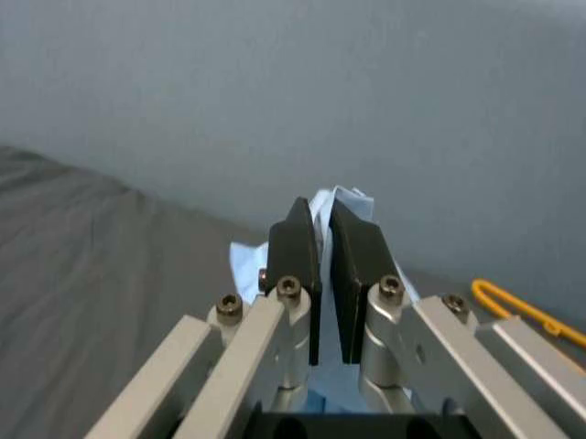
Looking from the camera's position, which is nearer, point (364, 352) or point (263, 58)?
point (364, 352)

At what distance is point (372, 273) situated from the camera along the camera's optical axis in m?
0.100

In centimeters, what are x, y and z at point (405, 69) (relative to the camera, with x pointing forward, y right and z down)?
(43.0, 16.7, -16.5)

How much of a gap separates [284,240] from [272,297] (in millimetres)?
26

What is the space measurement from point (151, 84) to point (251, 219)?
234mm

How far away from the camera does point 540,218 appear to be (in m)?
0.491

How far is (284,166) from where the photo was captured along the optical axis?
505 mm

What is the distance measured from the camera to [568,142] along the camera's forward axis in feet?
1.457

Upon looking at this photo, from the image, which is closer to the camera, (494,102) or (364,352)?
(364,352)

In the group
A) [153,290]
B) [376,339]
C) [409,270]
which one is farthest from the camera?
[409,270]

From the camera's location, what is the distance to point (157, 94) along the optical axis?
48.0 centimetres

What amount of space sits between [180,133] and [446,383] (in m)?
0.506

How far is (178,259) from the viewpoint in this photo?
0.381 meters

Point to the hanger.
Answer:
(512, 302)

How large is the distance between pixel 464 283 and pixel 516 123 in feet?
0.725

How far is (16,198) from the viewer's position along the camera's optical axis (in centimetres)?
40.7

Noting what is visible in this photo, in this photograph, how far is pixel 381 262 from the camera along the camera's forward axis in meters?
0.105

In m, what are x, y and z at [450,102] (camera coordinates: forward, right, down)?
(0.440, 0.240, -0.132)
